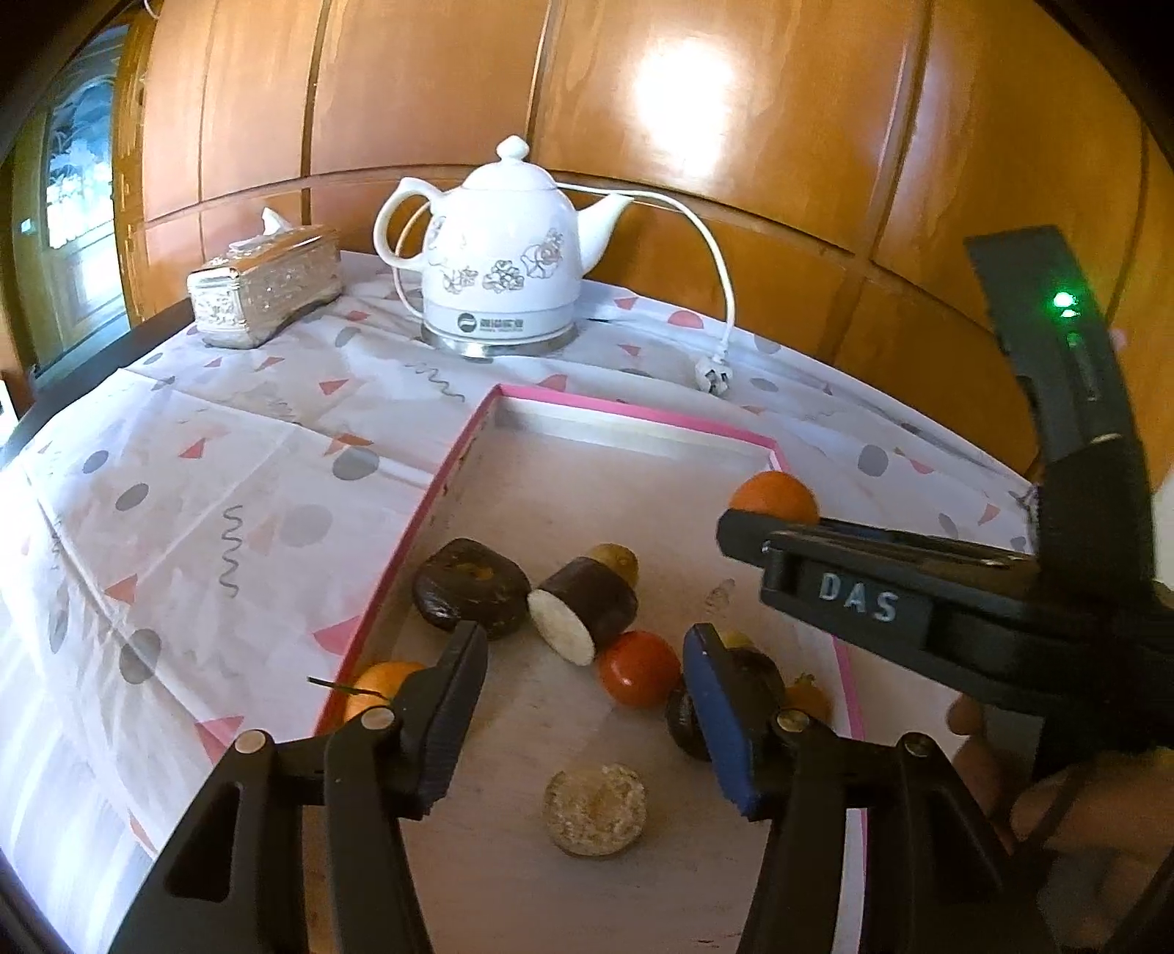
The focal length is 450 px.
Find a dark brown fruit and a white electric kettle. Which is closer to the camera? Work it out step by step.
Dark brown fruit: at (467, 581), depth ≈ 16.5 cm
White electric kettle: at (507, 253), depth ≈ 31.2 cm
Compare the depths: 16.5 < 31.2
Closer to the camera: dark brown fruit
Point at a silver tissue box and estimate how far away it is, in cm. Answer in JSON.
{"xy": [279, 276], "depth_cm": 35.3}
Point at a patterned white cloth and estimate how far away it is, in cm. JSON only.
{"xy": [205, 525], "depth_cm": 19.4}
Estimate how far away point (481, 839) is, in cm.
11.9
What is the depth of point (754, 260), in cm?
40.9
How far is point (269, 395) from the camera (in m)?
0.295
